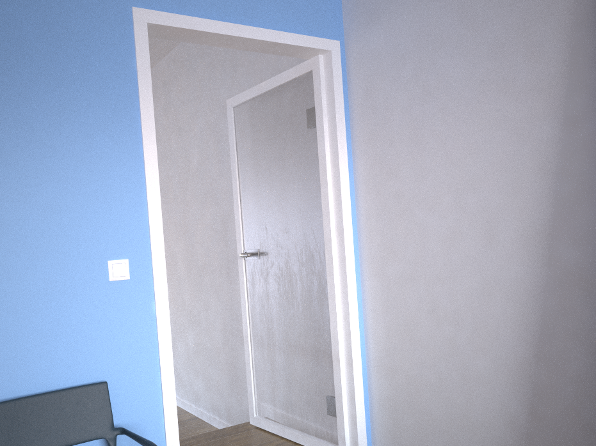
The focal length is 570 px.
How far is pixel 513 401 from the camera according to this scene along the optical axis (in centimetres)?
212

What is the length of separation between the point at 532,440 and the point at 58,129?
2.10m

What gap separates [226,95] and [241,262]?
4.06 ft

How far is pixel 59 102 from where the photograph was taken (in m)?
2.14

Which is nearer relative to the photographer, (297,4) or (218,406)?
(297,4)

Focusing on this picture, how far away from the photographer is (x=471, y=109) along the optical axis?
7.38 feet

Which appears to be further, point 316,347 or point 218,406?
point 218,406

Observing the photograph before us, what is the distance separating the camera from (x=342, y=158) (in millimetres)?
2829

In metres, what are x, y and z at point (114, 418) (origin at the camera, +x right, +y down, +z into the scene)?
(-0.71, 0.76, 2.15)

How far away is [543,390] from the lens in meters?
2.01

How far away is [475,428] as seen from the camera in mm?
2269

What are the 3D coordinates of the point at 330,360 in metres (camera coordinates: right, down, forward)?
(0.17, 0.72, 2.91)

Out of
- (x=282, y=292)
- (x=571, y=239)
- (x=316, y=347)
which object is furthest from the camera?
(x=282, y=292)

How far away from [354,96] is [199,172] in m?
1.95

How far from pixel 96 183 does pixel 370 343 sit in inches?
59.0

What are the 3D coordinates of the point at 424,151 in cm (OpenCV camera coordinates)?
(54, -31, 247)

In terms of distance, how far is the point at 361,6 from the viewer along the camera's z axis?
2.78 metres

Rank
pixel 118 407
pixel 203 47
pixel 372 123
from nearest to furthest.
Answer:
1. pixel 118 407
2. pixel 372 123
3. pixel 203 47

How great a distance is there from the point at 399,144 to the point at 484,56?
0.54 metres

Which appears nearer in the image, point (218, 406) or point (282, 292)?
point (282, 292)

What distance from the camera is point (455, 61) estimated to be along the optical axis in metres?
2.31

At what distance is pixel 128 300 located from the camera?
2.22 meters

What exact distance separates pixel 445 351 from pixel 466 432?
0.34 meters
